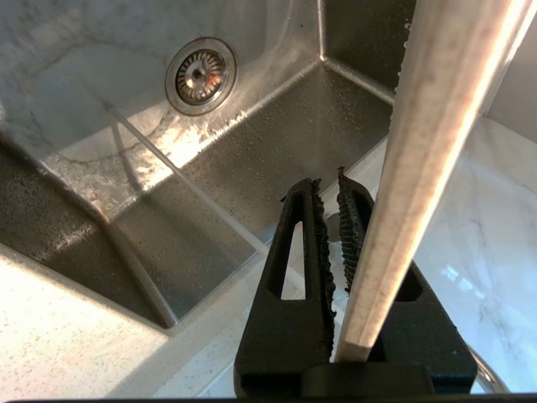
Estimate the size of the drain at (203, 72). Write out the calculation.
True size ≈ 11.4 cm
Endpoints: (176, 108), (225, 44)
Size in the image = √((225 − 176)² + (108 − 44)²) = 81 px
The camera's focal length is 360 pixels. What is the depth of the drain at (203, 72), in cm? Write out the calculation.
Distance = focal length × true size / size in the image = 360 × 11.4 / 81 = 50.7 cm
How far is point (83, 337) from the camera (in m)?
0.318
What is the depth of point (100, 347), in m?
0.343
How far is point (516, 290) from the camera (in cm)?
53.4
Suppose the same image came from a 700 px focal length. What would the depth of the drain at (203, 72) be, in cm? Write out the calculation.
Distance = focal length × true size / size in the image = 700 × 11.4 / 81 = 98.5 cm
